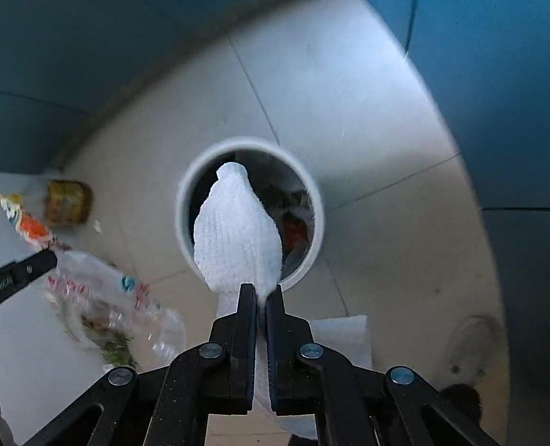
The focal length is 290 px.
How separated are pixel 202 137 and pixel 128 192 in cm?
31.8

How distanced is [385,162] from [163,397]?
2.040 ft

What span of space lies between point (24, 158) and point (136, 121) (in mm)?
458

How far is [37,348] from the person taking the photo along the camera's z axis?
63.4cm

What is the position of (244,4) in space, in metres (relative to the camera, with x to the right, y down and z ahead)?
(-0.073, -0.573, 0.613)

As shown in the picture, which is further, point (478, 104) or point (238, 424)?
point (238, 424)

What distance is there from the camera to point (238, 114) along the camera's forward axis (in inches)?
27.47

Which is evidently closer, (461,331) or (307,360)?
(307,360)

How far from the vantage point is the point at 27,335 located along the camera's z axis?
24.46 inches

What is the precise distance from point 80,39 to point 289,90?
20.70 inches

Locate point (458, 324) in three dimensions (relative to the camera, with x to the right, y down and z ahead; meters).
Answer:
(0.424, 0.235, 0.552)

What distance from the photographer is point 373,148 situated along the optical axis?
0.600 metres

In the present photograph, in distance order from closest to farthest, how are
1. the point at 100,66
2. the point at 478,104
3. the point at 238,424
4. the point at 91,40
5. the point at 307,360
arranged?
1. the point at 307,360
2. the point at 478,104
3. the point at 91,40
4. the point at 100,66
5. the point at 238,424

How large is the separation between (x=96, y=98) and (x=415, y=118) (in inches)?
34.10

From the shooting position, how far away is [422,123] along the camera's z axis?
1.827 feet

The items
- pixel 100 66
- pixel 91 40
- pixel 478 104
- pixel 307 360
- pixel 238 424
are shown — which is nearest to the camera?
pixel 307 360

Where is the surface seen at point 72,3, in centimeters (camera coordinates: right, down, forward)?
(-40.5, -44.6, 35.9)

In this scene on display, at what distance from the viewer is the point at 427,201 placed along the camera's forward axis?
56.8cm

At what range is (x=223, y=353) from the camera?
0.079 meters

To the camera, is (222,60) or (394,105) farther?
(222,60)

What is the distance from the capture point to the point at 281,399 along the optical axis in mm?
67

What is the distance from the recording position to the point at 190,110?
29.24 inches

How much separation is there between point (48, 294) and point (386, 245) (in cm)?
102.2
